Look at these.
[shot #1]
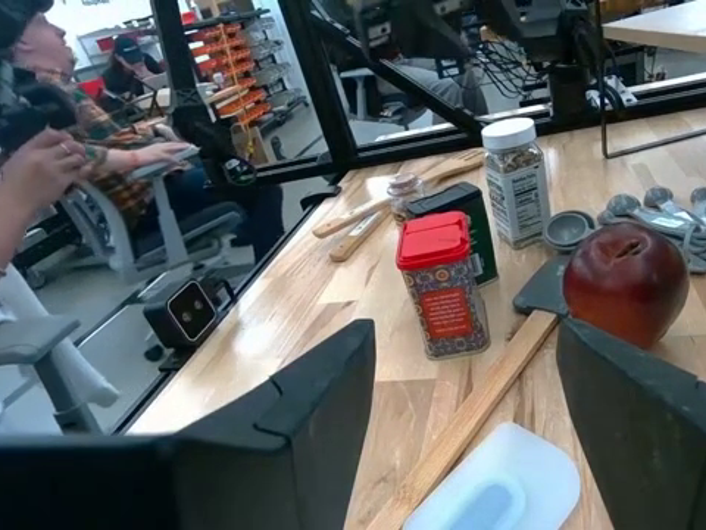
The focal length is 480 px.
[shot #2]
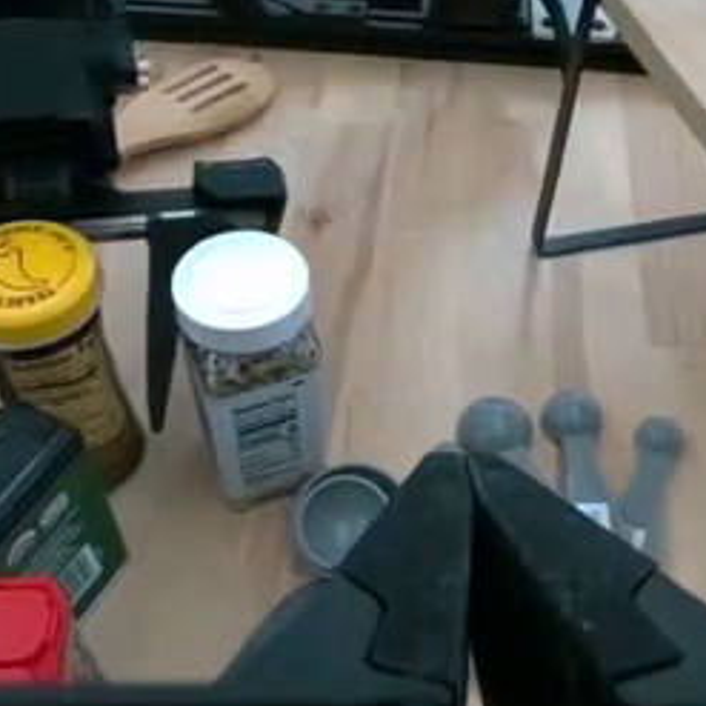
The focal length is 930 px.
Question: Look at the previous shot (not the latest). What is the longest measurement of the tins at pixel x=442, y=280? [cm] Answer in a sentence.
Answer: I'd guess 9.9 cm.

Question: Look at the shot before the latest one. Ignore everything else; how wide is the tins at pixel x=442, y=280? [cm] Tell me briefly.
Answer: Roughly 4.2 cm.

